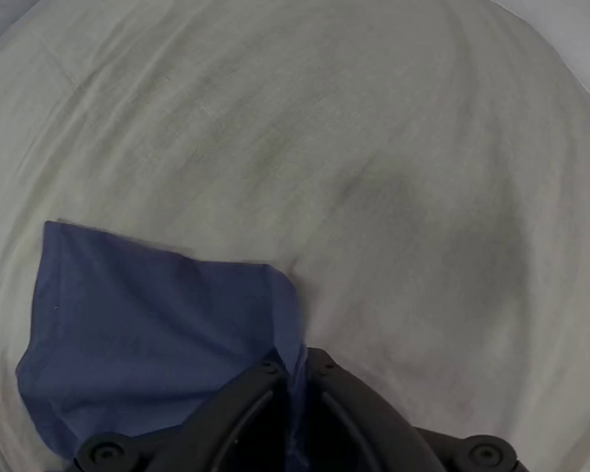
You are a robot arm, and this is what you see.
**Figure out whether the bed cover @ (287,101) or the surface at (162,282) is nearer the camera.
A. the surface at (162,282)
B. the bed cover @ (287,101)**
A. the surface at (162,282)

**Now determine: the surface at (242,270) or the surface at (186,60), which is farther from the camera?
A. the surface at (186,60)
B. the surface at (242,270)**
A. the surface at (186,60)

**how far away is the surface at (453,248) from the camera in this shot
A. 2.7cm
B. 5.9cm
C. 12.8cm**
C. 12.8cm

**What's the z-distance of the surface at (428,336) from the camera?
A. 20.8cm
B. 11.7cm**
B. 11.7cm

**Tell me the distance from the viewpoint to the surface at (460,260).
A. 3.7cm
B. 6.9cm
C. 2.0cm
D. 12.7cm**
D. 12.7cm

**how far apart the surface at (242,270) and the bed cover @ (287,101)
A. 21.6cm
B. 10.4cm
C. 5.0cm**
B. 10.4cm

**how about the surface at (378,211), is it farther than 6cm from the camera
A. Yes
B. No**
A. Yes

